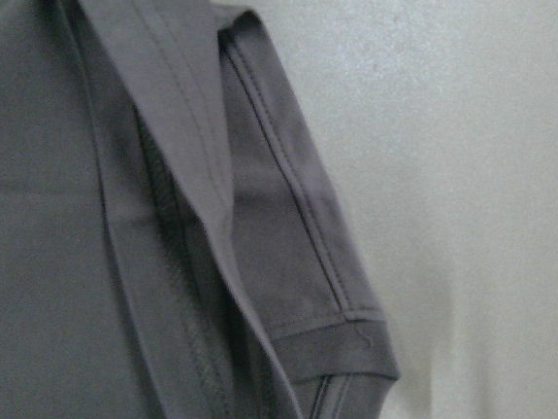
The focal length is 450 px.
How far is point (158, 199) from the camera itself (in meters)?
0.157

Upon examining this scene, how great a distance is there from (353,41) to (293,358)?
0.118 m

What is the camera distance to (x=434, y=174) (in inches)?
6.69

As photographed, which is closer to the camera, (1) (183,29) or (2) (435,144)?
(1) (183,29)

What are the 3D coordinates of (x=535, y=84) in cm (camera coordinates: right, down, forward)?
(10.2, -5.0, 17.5)

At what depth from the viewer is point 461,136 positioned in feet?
0.563

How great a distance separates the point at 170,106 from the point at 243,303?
6.7 centimetres

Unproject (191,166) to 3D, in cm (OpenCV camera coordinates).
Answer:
(-2.7, -1.3, 13.7)

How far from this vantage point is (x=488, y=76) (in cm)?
17.4

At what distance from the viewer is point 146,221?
0.513 ft

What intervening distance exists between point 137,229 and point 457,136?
12.4 cm

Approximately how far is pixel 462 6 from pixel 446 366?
0.456 feet

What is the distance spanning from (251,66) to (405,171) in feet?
0.226

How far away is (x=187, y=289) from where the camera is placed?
0.509ft

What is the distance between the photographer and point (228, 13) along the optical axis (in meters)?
0.164

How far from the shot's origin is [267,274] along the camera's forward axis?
15.9 centimetres

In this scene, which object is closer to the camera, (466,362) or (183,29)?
(183,29)

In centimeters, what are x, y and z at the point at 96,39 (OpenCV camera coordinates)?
(-6.4, -6.0, 15.9)

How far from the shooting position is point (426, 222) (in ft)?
0.554

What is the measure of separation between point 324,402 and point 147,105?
11.3cm
